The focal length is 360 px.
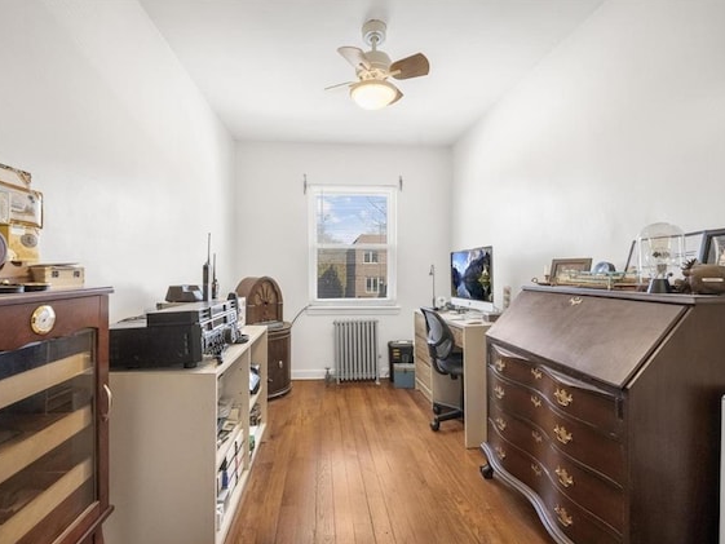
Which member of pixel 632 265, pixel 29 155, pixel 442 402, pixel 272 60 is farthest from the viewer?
pixel 442 402

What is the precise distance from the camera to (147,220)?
80.8 inches

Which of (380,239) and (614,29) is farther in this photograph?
(380,239)

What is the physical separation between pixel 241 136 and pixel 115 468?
341 cm

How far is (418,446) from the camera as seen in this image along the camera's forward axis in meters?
2.62

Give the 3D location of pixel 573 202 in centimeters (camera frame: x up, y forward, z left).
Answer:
(44, 238, -134)

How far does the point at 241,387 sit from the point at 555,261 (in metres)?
2.15

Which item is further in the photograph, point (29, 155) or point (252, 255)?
point (252, 255)

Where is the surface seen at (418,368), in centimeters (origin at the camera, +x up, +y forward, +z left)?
(-102, 386, -58)

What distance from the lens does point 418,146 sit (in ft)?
14.2

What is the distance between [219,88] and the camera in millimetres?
2894

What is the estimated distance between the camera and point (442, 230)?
4.43m

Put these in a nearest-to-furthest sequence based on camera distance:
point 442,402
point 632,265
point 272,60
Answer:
point 632,265 → point 272,60 → point 442,402

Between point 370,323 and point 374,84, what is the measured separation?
2.61 m

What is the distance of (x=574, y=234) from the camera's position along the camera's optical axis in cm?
238

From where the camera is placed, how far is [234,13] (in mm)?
2040

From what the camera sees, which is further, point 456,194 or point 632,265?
point 456,194

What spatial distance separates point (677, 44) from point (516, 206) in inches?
55.9

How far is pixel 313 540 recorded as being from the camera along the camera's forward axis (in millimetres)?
1689

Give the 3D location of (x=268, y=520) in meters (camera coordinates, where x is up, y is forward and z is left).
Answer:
(-1.26, 1.82, 0.48)

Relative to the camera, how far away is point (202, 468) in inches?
58.4

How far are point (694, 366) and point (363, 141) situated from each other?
11.6 ft

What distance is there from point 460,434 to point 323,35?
2.96 m
